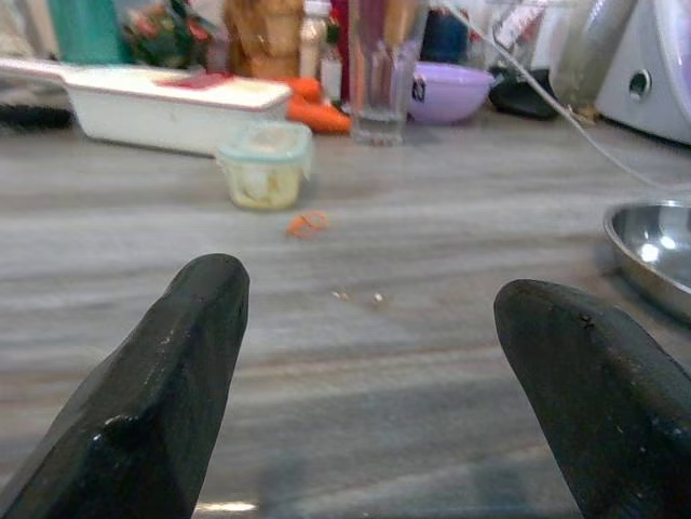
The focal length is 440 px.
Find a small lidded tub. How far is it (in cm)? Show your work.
Location: (265, 162)
Endpoints: (220, 165), (311, 165)
Apparent size = 311 − 220 = 91 px
Physical size ≈ 6.8 cm
Distance from the camera = focal length × physical size / apparent size = 440 × 6.8 / 91 = 32.9 cm
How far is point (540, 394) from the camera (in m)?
0.09
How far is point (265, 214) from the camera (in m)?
0.33
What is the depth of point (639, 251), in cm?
28.6
